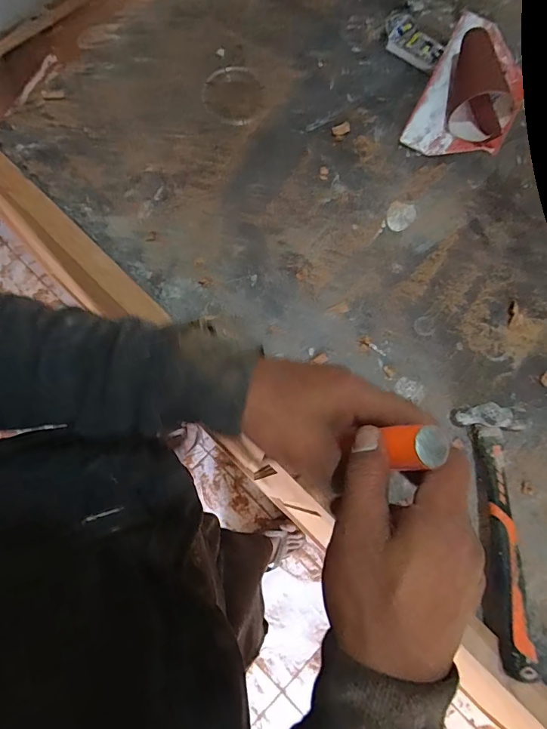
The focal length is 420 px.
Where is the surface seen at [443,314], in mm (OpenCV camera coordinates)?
(227, -67, 564)

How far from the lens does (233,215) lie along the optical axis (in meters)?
0.591

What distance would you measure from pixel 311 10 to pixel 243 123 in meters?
0.243

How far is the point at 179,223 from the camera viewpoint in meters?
0.591

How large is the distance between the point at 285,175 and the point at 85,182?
28.9 centimetres

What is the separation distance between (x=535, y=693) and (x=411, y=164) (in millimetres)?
662

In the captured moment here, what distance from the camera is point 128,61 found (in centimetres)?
65.2

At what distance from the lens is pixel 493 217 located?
0.593m

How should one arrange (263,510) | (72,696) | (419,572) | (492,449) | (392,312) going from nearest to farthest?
1. (419,572)
2. (72,696)
3. (492,449)
4. (392,312)
5. (263,510)

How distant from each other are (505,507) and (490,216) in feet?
1.280

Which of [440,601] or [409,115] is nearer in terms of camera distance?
[440,601]

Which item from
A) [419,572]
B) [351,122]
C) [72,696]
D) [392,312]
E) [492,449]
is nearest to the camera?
[419,572]

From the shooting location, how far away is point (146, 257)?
0.578 m

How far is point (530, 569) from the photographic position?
507mm

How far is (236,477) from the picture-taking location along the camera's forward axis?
129.5cm

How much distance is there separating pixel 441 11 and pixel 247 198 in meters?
0.445

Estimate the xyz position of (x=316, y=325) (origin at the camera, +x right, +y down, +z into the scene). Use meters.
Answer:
(0.057, -0.052, 0.559)

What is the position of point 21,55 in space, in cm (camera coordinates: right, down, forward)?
(-102.1, -125.4, 170.4)

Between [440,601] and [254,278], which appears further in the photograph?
[254,278]

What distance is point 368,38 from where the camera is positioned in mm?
654

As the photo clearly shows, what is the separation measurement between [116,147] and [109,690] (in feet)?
2.127

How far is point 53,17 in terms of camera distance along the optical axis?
5.543ft

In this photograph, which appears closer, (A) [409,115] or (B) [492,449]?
(B) [492,449]
